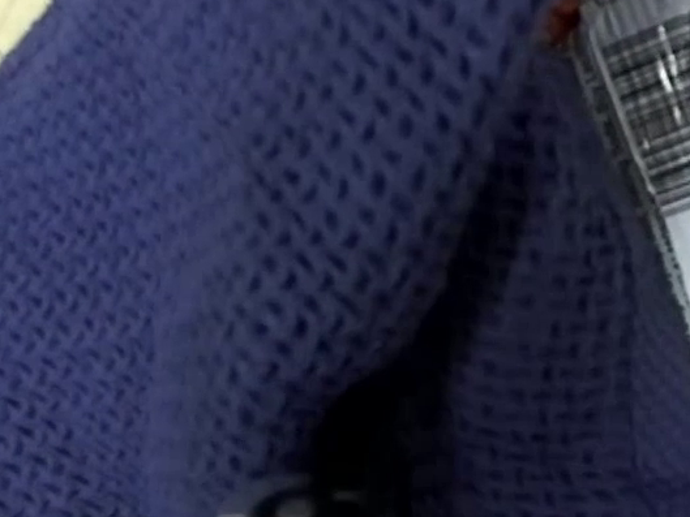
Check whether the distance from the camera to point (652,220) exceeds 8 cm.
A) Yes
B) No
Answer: A)
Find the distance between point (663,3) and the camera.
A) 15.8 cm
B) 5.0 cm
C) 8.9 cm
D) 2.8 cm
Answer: A)
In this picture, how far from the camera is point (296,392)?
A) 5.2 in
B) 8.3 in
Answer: A)
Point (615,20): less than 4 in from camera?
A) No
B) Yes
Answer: A)
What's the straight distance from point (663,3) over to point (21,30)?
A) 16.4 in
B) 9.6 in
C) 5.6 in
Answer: C)
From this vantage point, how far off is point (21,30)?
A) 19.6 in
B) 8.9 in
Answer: B)
